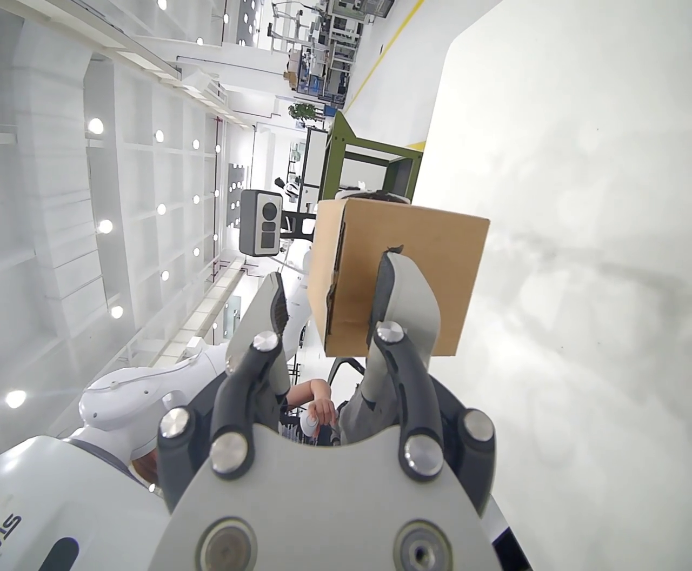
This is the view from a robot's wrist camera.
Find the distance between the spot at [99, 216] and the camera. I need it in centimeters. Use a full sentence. The spot at [99, 216] has a depth from the camera of 348.7 centimeters.
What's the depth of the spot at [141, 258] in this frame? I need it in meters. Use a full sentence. The spot at [141, 258] is at a depth of 4.133 meters.
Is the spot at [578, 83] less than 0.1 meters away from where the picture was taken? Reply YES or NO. NO
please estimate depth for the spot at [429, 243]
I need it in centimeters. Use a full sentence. Looking through the camera, the spot at [429, 243] is about 13.8 centimeters away.
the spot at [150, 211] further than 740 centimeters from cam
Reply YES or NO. NO
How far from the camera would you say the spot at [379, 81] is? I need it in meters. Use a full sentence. The spot at [379, 81] sits 2.384 meters from the camera.
